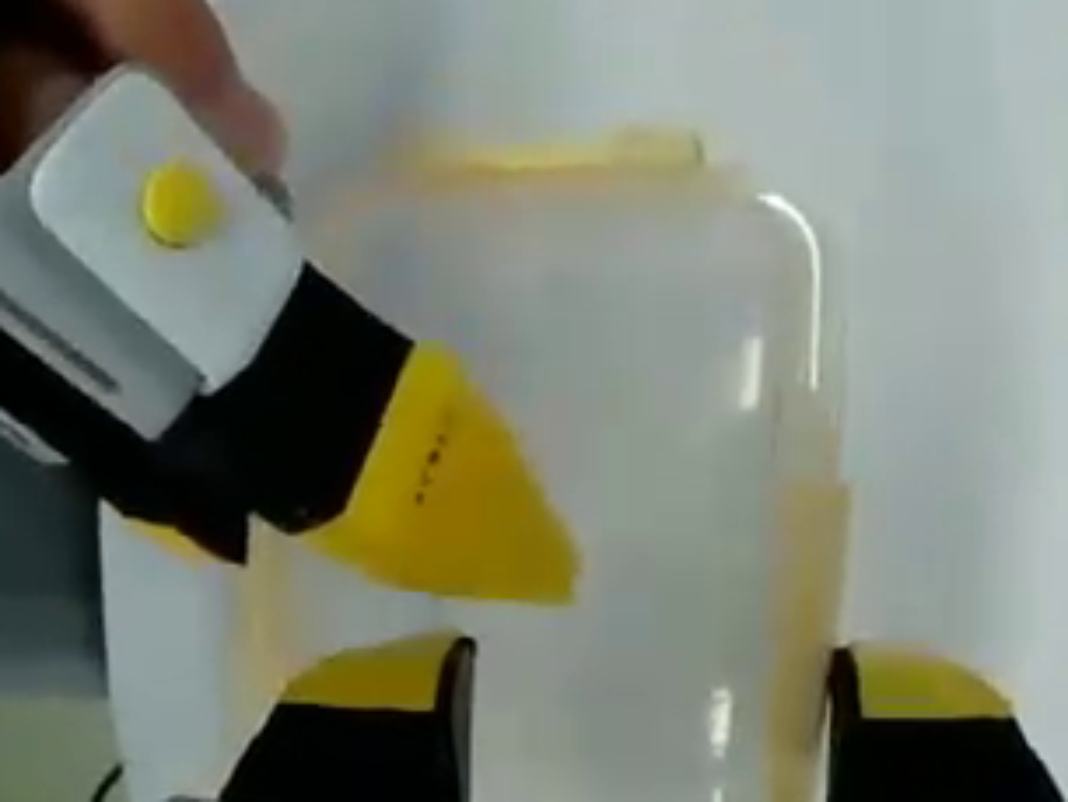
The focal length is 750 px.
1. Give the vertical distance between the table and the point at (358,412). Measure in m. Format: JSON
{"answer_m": 0.128}
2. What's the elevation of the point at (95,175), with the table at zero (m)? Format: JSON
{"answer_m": 0.157}
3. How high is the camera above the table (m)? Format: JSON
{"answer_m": 0.192}
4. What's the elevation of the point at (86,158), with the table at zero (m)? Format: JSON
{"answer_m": 0.158}
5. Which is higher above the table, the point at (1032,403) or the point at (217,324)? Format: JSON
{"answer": "point at (217,324)"}
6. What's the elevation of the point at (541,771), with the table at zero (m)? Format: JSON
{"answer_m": 0.000}
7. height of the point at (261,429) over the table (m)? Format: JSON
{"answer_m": 0.135}
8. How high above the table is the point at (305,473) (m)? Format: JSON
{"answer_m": 0.130}
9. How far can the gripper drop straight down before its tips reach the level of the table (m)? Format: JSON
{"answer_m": 0.058}
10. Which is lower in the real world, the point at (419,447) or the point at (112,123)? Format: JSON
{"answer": "point at (419,447)"}
